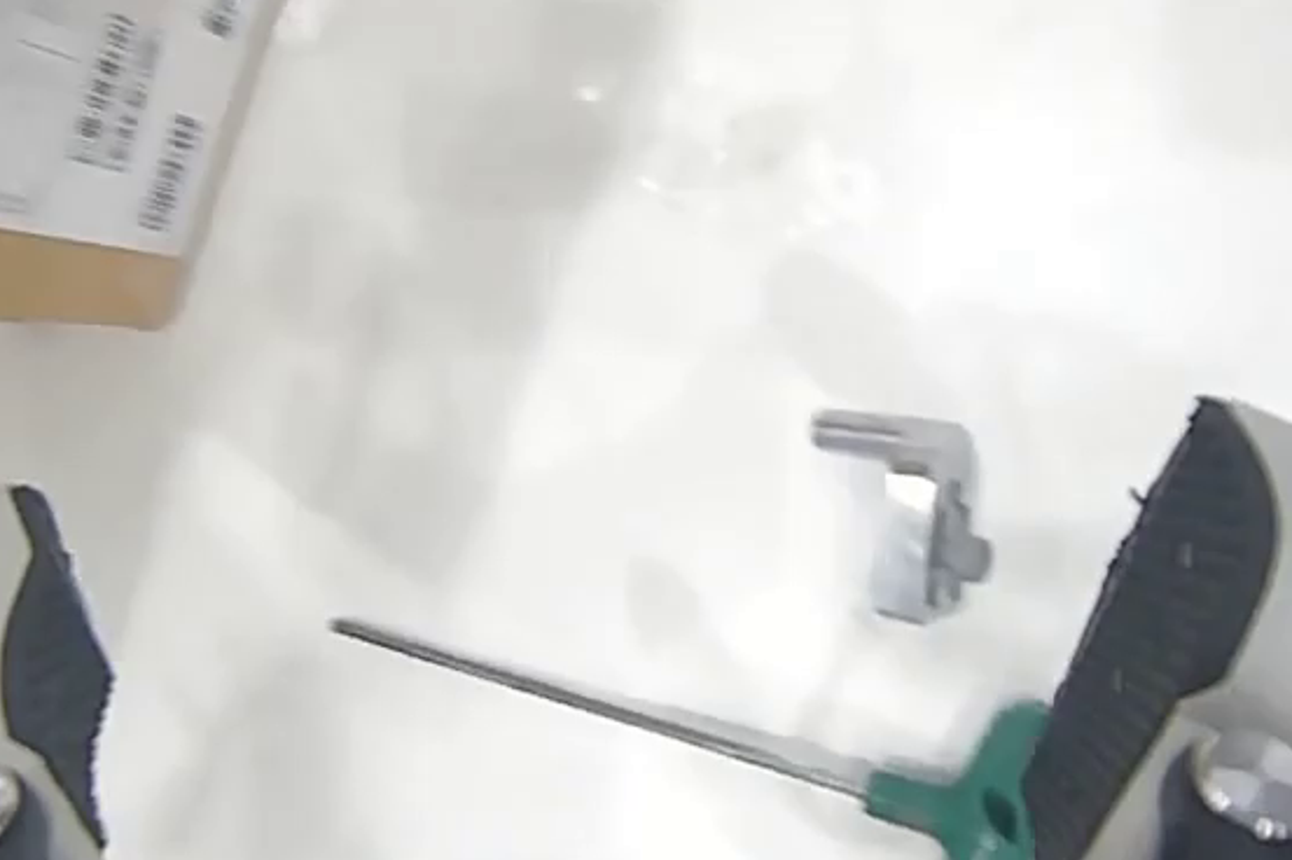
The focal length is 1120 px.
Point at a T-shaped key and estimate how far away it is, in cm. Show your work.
Location: (935, 555)
Edge pixels: (883, 416), (954, 607)
Span in the image = sqrt((954 - 883)^2 + (607 - 416)^2) = 204 px
True span ≈ 4.3 cm
Distance = focal length * true span / span in the image = 1120 * 4.3 / 204 = 23.6 cm
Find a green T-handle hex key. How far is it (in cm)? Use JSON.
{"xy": [968, 812], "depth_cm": 23.5}
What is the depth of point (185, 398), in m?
0.331
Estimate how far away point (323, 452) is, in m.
0.314
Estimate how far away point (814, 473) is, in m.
0.261
